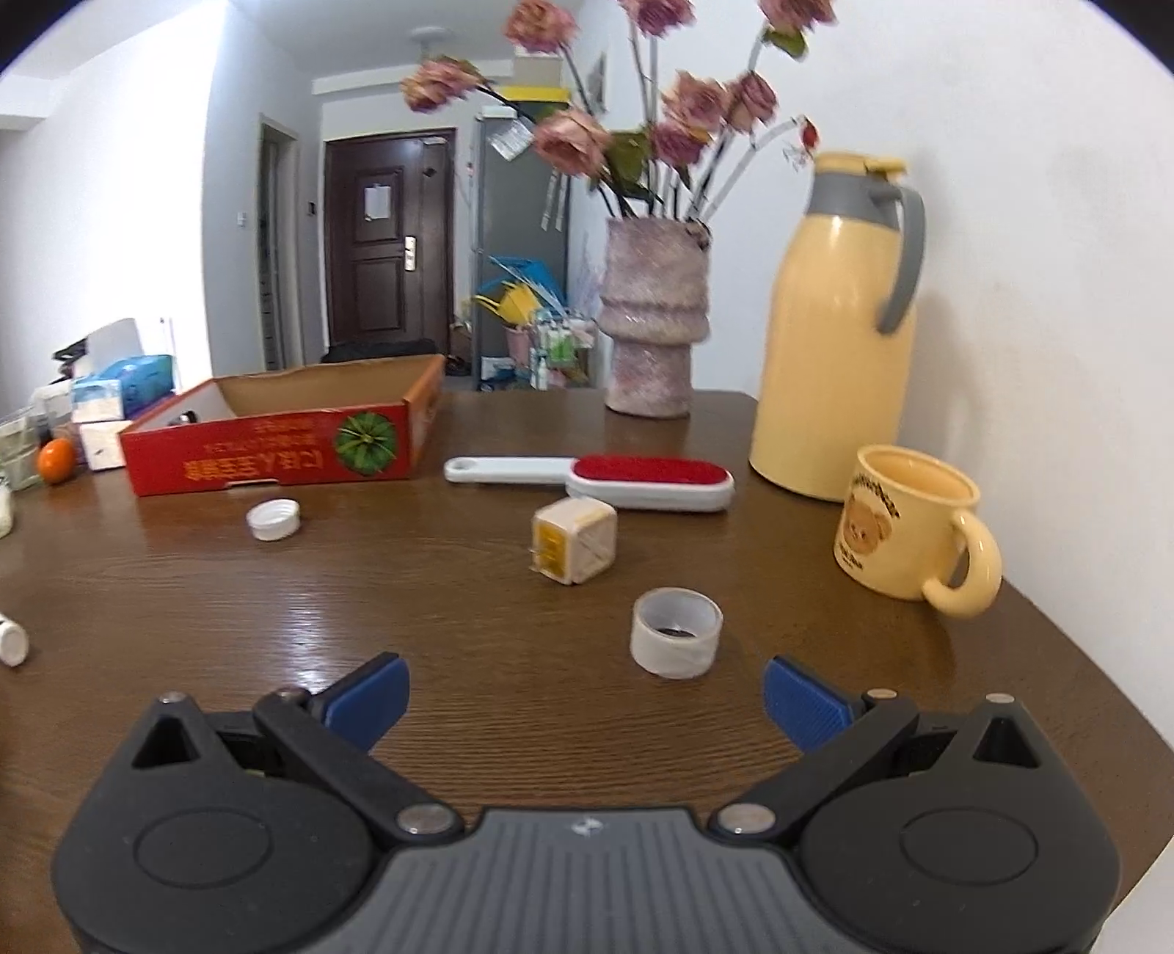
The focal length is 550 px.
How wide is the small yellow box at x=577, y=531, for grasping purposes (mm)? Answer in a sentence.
The true width of the small yellow box at x=577, y=531 is 53 mm.

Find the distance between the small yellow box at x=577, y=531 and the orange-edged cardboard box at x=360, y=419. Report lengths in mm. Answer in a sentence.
Taking depth into account, the small yellow box at x=577, y=531 and the orange-edged cardboard box at x=360, y=419 are 236 mm apart.

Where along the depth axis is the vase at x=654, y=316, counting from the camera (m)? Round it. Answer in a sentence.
The vase at x=654, y=316 has a depth from the camera of 0.58 m.

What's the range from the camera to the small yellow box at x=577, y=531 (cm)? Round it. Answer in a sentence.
From the viewpoint of this photo, the small yellow box at x=577, y=531 is 32 cm away.

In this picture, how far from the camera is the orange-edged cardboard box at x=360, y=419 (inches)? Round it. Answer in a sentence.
The distance from the camera to the orange-edged cardboard box at x=360, y=419 is 17 in.

